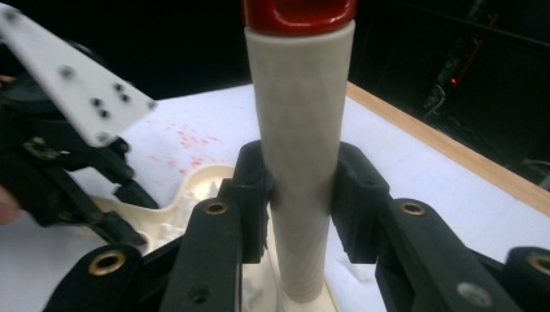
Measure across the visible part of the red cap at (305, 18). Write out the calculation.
Physical span ~ 2.3 cm
Edge pixels: (245, 18), (353, 18)
Apparent span = 353 - 245 = 108 px
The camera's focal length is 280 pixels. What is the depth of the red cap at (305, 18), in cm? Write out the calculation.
Distance from the camera = focal length * physical span / apparent span = 280 * 2.3 / 108 = 6.0 cm
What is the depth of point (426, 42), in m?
1.24
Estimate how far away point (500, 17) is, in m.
1.46
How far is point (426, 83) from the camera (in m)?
1.64
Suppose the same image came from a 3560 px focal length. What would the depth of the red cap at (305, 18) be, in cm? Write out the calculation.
Distance from the camera = focal length * physical span / apparent span = 3560 * 2.3 / 108 = 75.8 cm
